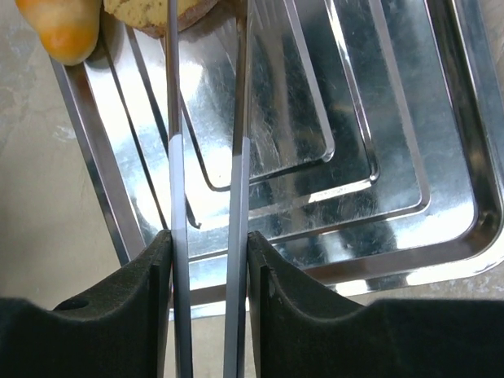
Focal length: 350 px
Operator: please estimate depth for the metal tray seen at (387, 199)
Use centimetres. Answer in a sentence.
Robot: The camera sees the metal tray at a depth of 21.3 cm.
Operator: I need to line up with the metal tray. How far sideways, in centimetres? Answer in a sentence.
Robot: I need to move sideways to line up with the metal tray, and the move is 10.6 cm to the right.
